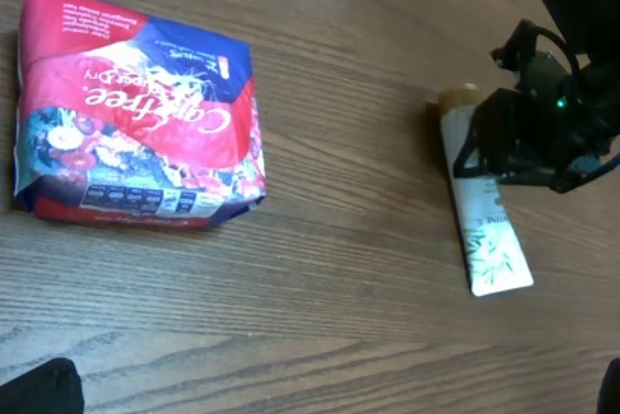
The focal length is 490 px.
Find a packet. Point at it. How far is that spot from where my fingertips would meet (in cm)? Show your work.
Where the fingertips would meet: at (326, 386), depth: about 9.5 cm
Packet: at (138, 134), depth: about 25.8 cm
Forward = object depth - fingertip depth = 25.8 - 9.5 = 16.3 cm
Right of the fingertips: about -10.0 cm
Down from the fingertips: about -7.4 cm
Straight-line distance = sqrt(forward^2 + right^2 + down^2) = sqrt(16.3^2 + (-10.0)^2 + (-7.4)^2) = 20.5 cm
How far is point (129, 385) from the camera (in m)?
0.268
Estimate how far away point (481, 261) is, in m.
0.458
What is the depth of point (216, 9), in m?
0.396
